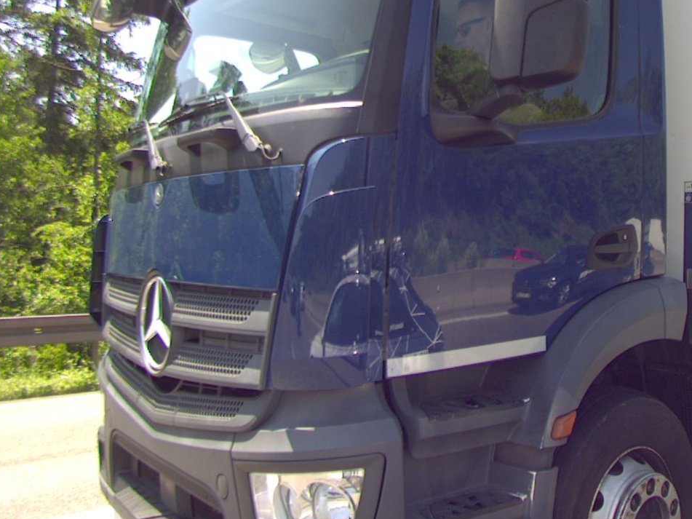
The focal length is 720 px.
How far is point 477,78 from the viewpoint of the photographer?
2261 millimetres

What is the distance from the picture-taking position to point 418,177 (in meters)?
2.13

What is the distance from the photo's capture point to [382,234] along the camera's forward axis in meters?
2.05

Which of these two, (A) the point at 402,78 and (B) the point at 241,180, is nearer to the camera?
(A) the point at 402,78

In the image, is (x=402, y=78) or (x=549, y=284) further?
(x=549, y=284)

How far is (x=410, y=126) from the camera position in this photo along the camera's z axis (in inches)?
83.0

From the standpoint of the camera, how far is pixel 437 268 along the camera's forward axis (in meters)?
2.14

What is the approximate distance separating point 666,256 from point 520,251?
4.71 ft

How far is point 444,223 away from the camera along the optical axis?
2151 mm

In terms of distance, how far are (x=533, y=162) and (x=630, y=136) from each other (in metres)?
0.58

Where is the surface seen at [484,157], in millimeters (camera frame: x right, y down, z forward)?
(429, -305, 2203)

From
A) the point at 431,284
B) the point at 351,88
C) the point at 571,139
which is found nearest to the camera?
the point at 431,284

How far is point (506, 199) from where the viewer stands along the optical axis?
89.7 inches

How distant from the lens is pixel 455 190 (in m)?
2.17

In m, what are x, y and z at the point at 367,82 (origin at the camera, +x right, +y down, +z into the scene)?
(0.07, -0.53, 2.27)

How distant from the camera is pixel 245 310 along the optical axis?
2.48m

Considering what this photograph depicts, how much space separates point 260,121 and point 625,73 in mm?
1373

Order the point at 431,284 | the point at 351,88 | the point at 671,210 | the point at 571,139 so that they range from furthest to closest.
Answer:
the point at 671,210 > the point at 571,139 > the point at 351,88 > the point at 431,284

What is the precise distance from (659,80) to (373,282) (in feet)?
4.98

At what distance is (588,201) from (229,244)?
1.27 m

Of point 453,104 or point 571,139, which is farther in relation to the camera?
point 571,139

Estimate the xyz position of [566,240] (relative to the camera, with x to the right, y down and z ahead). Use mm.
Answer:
(766, -63, 2440)

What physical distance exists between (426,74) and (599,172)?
0.81 metres
